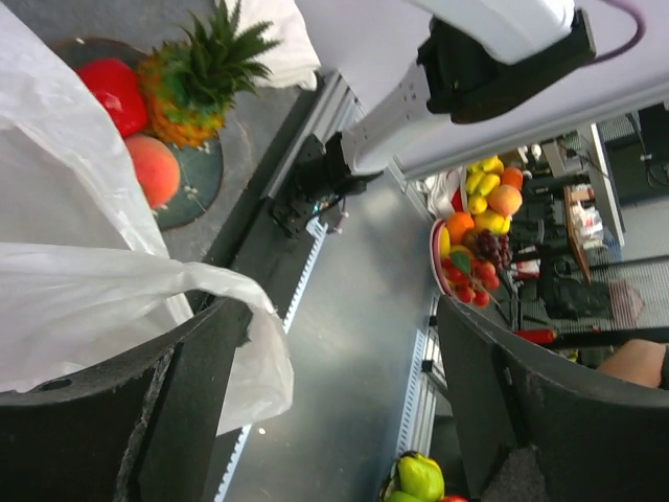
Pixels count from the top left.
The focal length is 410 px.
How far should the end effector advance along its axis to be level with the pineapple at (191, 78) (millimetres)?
294 mm
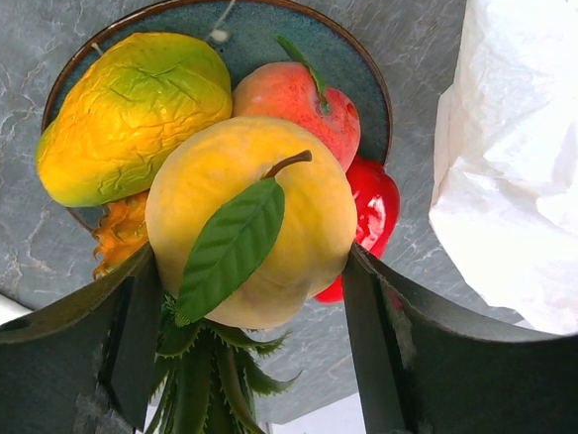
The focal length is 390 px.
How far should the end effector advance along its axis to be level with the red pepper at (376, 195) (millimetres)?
60 mm
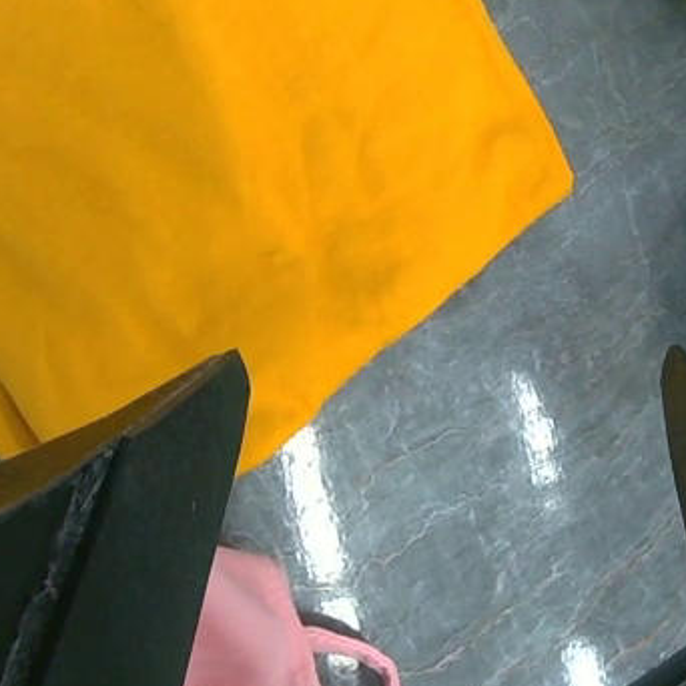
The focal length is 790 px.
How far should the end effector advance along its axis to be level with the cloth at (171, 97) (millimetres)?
138 mm
